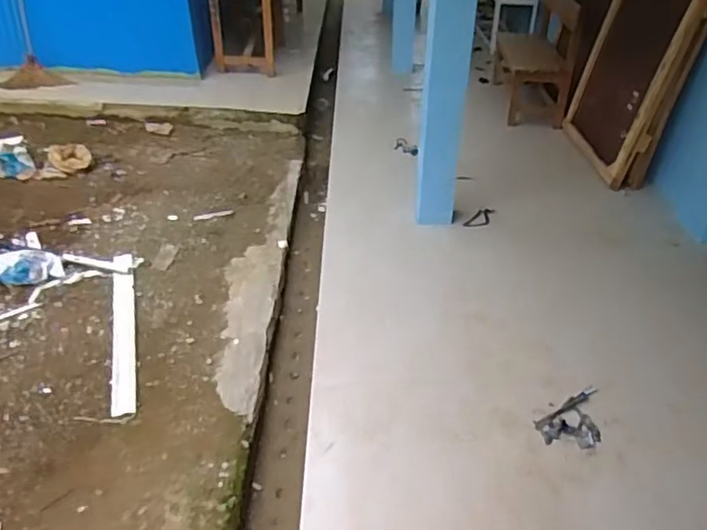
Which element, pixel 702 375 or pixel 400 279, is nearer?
pixel 702 375

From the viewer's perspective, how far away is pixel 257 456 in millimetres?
2078

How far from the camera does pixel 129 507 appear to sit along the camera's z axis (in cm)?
181.2

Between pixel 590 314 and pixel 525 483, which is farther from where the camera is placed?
pixel 590 314

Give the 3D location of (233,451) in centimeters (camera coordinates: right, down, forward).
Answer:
(-40.2, 64.5, 198.5)

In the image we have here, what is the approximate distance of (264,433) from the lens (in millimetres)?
2225

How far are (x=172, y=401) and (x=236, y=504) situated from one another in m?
0.522

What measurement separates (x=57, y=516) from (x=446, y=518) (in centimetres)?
117.9

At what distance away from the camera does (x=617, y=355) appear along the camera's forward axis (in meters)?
2.148

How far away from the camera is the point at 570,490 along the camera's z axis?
1.603 m

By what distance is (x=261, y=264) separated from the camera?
2945mm

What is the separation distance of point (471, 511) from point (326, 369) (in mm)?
814

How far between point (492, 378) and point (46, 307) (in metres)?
1.900

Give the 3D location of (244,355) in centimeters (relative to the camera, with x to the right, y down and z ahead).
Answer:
(-42.8, 37.6, 238.3)

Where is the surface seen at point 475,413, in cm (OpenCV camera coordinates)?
(42.1, 51.5, 190.2)

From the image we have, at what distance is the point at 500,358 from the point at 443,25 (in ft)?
4.626

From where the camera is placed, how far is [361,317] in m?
2.444

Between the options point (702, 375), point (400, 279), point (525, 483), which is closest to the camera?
point (525, 483)

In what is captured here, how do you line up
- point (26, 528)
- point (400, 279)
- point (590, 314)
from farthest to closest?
point (400, 279) > point (590, 314) > point (26, 528)

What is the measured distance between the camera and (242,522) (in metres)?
1.855

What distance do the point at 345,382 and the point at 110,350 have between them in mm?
984

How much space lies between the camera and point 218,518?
5.787 ft
